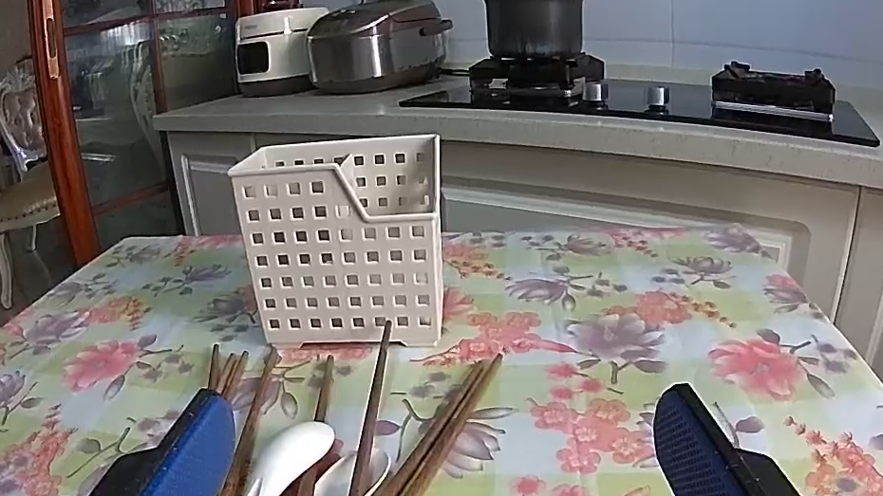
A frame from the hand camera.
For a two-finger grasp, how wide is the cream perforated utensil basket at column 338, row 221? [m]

I'd put it at 0.145 metres.

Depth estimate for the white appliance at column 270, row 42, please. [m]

I'd estimate 1.382 metres.

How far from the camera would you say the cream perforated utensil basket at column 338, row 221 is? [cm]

It's roughly 40.9 centimetres from the lens.

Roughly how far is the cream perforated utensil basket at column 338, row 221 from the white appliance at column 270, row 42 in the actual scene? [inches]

Best guess: 45.3 inches.

